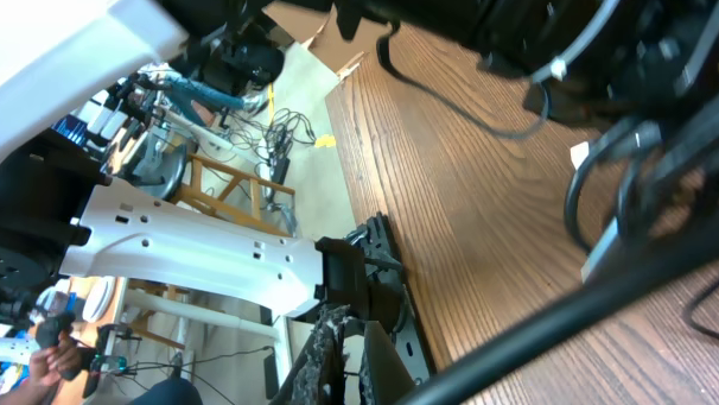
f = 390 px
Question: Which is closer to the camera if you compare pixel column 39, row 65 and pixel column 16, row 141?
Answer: Pixel column 39, row 65

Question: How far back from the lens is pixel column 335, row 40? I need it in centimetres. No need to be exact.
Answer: 79 centimetres

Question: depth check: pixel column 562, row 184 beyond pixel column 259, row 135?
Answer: No

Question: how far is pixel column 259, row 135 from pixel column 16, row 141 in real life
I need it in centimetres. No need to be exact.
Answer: 318 centimetres

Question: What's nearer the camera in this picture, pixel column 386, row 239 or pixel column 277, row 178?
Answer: Pixel column 386, row 239

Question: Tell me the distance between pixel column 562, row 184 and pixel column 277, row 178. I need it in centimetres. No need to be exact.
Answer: 242 centimetres

